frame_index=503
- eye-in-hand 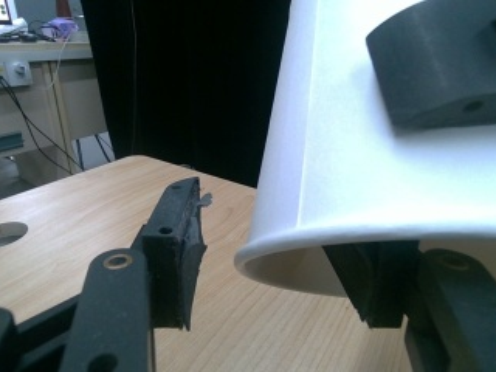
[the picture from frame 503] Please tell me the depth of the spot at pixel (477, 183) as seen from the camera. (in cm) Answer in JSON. {"answer_cm": 6.8}
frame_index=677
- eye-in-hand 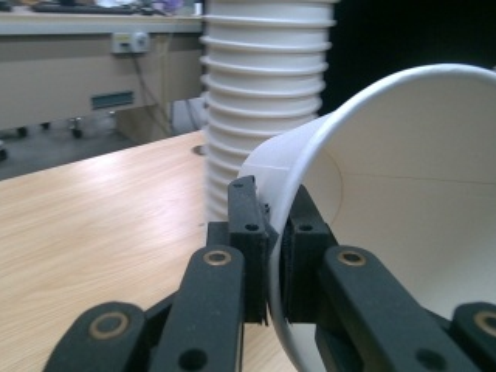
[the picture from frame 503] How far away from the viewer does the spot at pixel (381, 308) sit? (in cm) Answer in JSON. {"answer_cm": 7.8}
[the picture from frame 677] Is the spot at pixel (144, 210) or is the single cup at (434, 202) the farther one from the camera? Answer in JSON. {"answer": "spot at pixel (144, 210)"}
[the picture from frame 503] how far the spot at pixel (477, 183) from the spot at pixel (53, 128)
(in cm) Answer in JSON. {"answer_cm": 154.9}
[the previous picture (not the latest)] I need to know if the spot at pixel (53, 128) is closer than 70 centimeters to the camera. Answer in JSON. {"answer": false}
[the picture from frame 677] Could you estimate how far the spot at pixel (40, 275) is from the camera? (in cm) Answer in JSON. {"answer_cm": 29.8}
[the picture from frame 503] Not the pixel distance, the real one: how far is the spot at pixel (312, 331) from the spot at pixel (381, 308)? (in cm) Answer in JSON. {"answer_cm": 17.5}
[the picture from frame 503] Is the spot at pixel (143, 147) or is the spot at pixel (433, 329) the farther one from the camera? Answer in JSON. {"answer": "spot at pixel (143, 147)"}
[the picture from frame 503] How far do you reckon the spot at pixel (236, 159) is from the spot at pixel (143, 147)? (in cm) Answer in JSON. {"answer_cm": 39.5}
